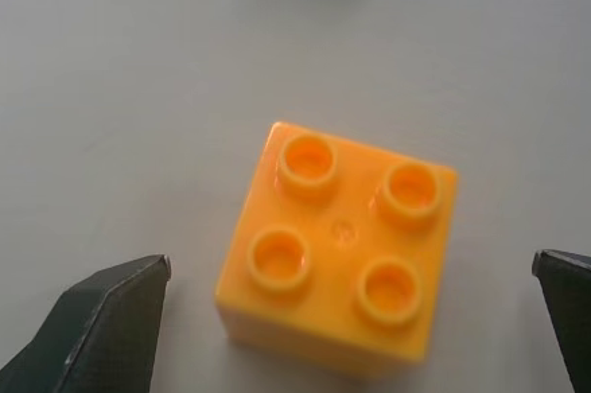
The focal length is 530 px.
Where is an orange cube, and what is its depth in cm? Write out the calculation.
Location: (331, 273)
Edge pixels: (237, 226), (439, 282)
Size in the image = √((439 − 237)² + (282 − 226)²) = 210 px
Real size ≈ 3.5 cm
Distance = focal length × real size / size in the image = 530 × 3.5 / 210 = 8.8 cm
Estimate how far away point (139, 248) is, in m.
0.116
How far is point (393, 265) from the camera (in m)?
0.083
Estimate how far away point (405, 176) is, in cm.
9.2
